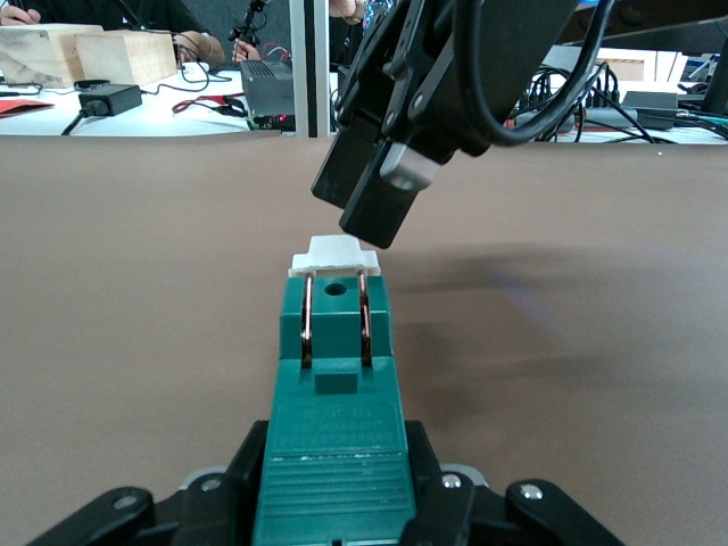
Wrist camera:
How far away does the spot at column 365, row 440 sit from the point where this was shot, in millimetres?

The spot at column 365, row 440 has a depth from the camera of 130 mm.

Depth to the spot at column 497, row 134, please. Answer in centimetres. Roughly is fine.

The z-distance from the camera to the spot at column 497, row 134 is 12 cm.

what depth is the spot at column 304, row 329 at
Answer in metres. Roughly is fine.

Measured from the camera, the spot at column 304, row 329 is 0.16 m away.

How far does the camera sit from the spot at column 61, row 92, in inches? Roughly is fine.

From the viewpoint of this photo, the spot at column 61, row 92 is 31 in away.

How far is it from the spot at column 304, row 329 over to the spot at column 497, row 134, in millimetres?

distance from the spot at column 304, row 329 to the spot at column 497, row 134 is roughly 91 mm

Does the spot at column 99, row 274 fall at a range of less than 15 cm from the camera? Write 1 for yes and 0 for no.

0

